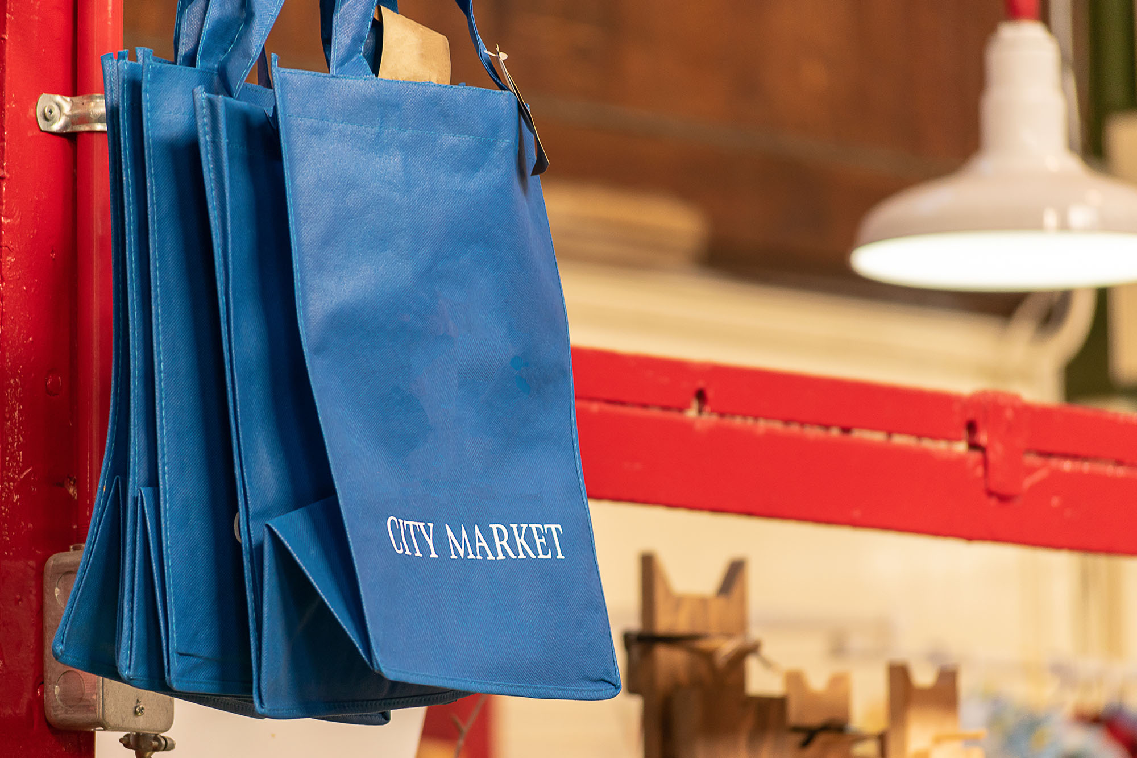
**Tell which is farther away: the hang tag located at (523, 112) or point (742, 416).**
point (742, 416)

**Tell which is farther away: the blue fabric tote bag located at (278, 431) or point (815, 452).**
point (815, 452)

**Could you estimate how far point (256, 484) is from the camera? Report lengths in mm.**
around 1193 millimeters

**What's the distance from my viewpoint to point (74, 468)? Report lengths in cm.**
around 140.1 centimeters

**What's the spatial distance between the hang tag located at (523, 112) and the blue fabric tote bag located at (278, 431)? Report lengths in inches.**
around 10.2 inches

